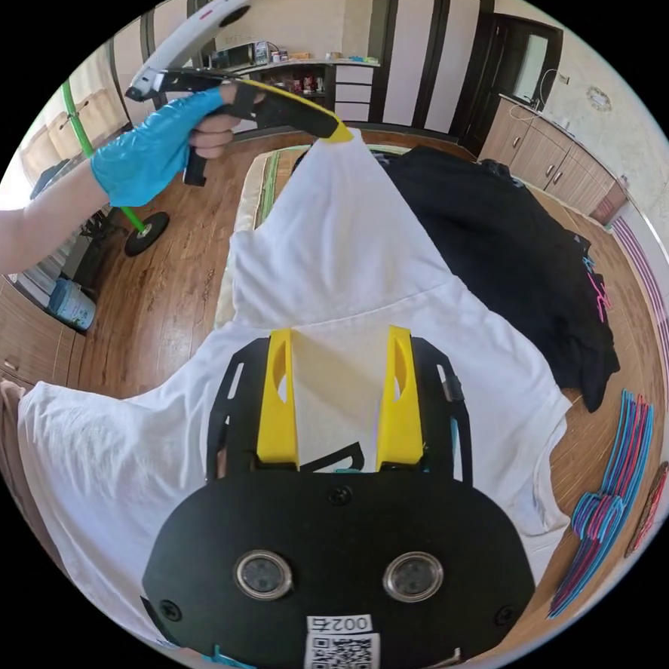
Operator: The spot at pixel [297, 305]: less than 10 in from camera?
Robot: Yep
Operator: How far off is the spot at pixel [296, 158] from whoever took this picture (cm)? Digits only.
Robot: 31
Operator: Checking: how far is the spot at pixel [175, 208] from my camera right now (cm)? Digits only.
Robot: 111
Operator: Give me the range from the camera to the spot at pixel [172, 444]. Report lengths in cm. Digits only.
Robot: 14
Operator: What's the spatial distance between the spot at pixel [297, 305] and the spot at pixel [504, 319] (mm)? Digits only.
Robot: 208
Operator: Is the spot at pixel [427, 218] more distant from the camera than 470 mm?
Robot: Nope
